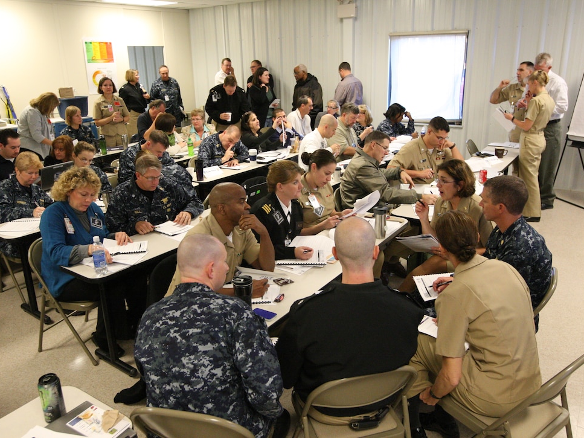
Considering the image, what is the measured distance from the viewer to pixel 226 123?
8154mm

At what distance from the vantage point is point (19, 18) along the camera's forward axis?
310 inches

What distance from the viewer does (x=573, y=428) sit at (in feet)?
8.96

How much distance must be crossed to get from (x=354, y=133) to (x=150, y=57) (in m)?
5.69

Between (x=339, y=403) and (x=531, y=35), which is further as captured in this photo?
(x=531, y=35)

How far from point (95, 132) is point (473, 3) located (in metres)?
6.19

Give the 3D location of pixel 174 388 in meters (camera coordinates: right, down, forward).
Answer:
(-0.43, 0.62, 1.73)

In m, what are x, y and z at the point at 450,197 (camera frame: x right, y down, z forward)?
(1.18, -0.16, 3.51)

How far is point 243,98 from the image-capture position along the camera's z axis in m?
8.35

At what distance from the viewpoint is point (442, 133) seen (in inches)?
188

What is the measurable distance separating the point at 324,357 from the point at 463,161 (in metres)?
2.32

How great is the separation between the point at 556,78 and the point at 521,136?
3.94 ft

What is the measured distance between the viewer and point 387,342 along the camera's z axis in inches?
74.2

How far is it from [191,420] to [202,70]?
409 inches

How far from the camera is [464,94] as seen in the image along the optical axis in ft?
26.1

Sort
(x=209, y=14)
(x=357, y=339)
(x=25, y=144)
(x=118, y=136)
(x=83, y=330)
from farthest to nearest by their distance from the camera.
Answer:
1. (x=209, y=14)
2. (x=118, y=136)
3. (x=25, y=144)
4. (x=83, y=330)
5. (x=357, y=339)

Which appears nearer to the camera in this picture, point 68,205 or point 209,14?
point 68,205

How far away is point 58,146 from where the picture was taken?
509 centimetres

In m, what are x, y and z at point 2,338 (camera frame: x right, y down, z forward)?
(-2.30, 0.95, 3.76)

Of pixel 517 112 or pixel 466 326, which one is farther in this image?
pixel 517 112

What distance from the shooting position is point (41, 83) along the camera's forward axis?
328 inches

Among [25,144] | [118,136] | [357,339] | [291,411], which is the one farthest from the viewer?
[118,136]

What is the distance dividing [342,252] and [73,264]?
1.99 metres
